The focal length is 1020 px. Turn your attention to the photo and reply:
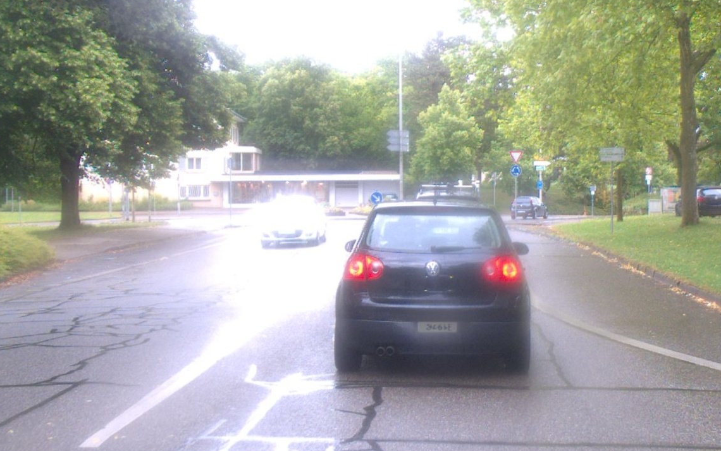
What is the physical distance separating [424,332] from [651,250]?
19.6 metres

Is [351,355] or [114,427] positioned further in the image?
[351,355]

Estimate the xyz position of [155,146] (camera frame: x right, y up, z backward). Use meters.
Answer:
(-8.23, 3.03, -42.03)

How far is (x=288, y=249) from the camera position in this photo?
30087mm

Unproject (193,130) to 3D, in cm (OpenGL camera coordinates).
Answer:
(-748, 408, -4664)

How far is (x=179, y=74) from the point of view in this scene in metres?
45.1

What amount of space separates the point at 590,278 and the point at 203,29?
87.8ft

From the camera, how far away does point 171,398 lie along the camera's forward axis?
797 centimetres

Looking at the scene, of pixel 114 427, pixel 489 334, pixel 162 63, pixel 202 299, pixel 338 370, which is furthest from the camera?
pixel 162 63

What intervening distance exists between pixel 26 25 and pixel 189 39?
10.4m

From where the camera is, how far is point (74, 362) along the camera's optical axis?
9.96 meters

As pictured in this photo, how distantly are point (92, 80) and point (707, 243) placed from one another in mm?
20556

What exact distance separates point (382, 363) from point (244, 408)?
2000 mm

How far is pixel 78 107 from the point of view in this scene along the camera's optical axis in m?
33.7

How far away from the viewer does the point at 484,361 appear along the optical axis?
30.9 ft

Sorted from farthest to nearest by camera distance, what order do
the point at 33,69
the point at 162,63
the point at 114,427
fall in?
the point at 162,63 > the point at 33,69 > the point at 114,427

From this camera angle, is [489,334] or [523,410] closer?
[523,410]

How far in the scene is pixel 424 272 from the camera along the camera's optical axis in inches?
330

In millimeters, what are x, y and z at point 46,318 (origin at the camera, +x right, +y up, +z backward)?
(-4129, -1164, -13938)

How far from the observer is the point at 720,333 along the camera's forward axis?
11.9 meters

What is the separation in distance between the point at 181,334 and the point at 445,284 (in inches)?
165

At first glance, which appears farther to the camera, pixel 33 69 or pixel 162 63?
pixel 162 63

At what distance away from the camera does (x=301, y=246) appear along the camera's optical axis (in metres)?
31.8
